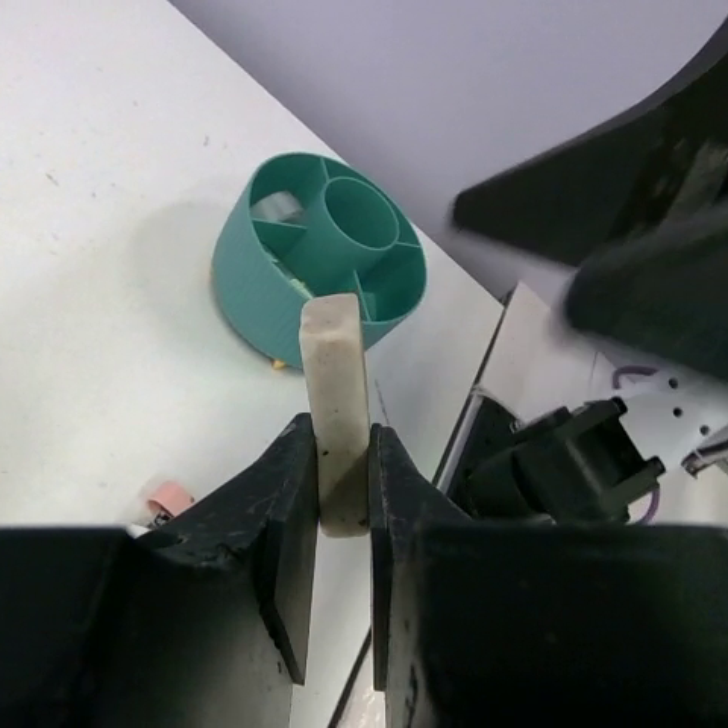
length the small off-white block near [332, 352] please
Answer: 5.4 cm.
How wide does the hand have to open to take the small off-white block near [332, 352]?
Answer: 1.1 cm.
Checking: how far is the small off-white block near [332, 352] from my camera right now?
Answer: 11.8 cm.
